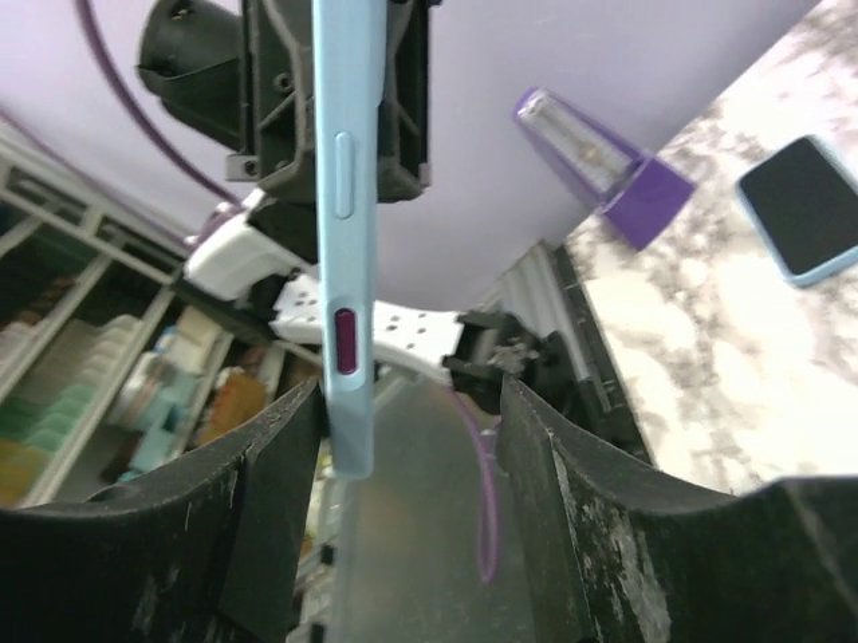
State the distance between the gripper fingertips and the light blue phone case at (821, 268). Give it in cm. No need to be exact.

39 cm

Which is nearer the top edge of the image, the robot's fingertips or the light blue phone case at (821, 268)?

the light blue phone case at (821, 268)

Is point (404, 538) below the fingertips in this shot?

yes

